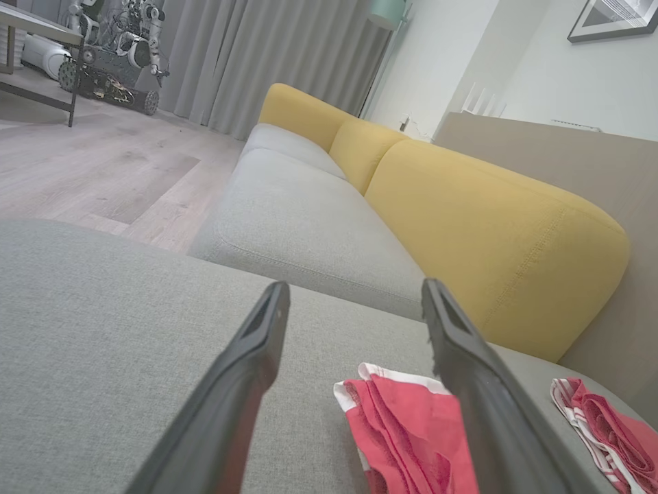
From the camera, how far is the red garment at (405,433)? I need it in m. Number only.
0.225
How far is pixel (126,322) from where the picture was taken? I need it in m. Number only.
0.302
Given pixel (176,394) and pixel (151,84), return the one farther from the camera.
pixel (151,84)
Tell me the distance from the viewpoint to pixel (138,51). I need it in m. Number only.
2.811
